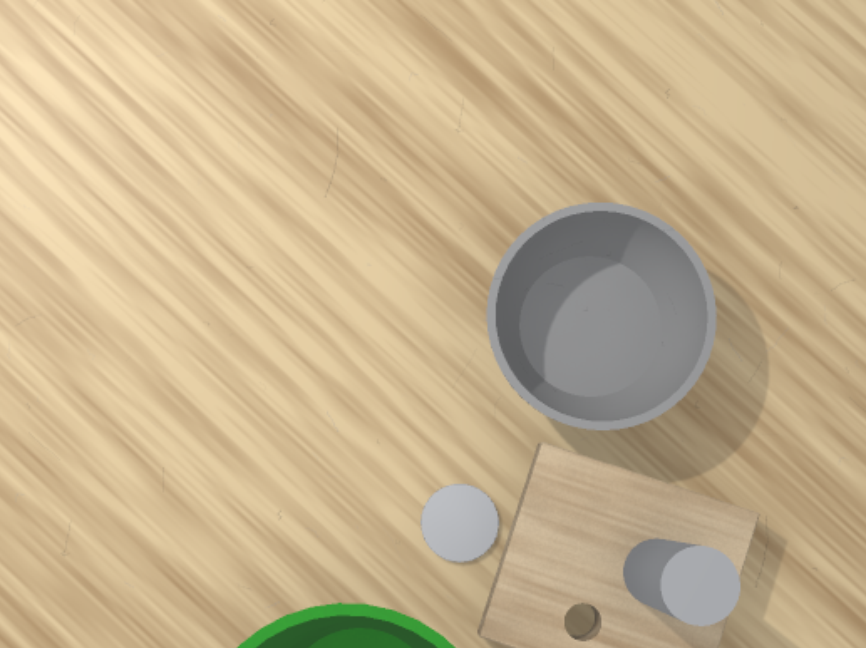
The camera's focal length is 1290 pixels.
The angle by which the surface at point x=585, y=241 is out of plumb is 28 degrees.
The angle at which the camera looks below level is 82 degrees.
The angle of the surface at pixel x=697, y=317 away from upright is 14 degrees.
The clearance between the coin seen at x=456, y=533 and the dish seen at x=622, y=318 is 3 cm.
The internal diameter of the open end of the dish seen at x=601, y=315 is 6 cm.
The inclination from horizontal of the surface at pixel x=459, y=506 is 0 degrees.
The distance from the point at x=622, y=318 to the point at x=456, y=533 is 9 cm.
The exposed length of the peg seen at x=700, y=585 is 6 cm.
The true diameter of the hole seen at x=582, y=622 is 1 cm.
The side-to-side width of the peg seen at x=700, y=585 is 2 cm.
